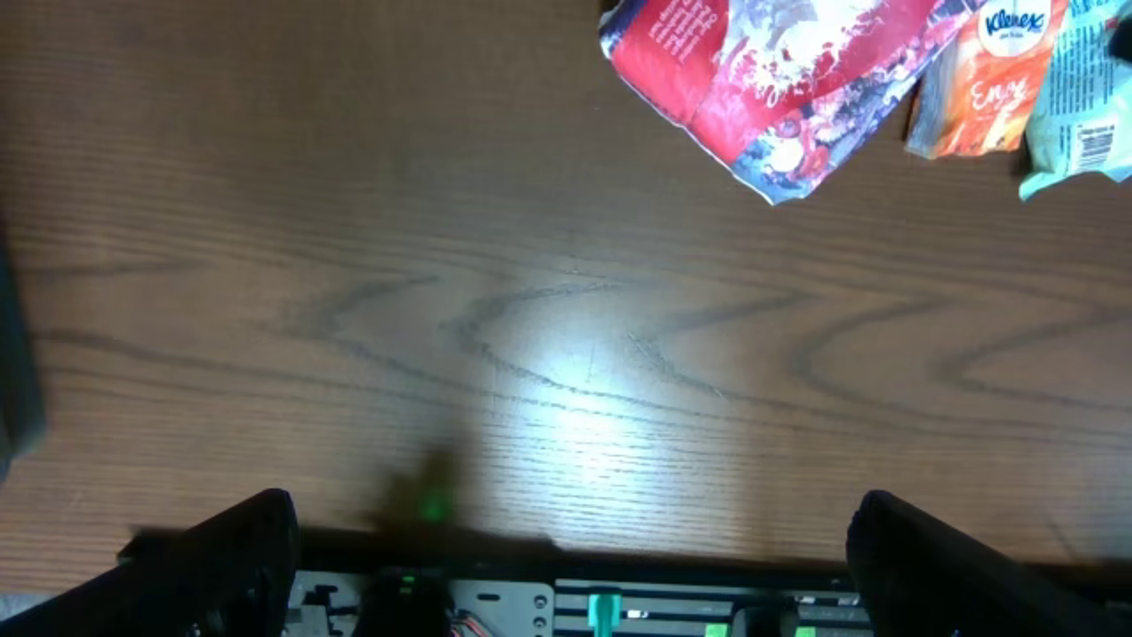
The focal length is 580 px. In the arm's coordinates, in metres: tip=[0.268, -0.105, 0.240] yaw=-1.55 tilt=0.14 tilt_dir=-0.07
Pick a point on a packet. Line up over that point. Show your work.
Packet: pixel (980, 85)
Going straight down, the gripper lands at: (563, 241)
Offset right in the image ≈ 0.195 m
Offset up in the image ≈ 0.084 m
Image right, in the arm's axes = (cos(yaw), sin(yaw)) = (cos(-1.55), sin(-1.55)) = (0.021, -1.000)
Image up, in the arm's axes = (-sin(yaw), cos(yaw)) = (1.000, 0.021)
Move = offset right × image right + offset up × image up = 0.195 × (0.021, -1.000) + 0.084 × (1.000, 0.021) = (0.088, -0.193) m
New position = tip + move = (0.268, -0.105) + (0.088, -0.193) = (0.356, -0.298) m
Distance to move = √(0.088² + (-0.193)²) = 0.212 m
Lined up before moving (within 0.02 m)? 0.212 ≥ 0.02, so no
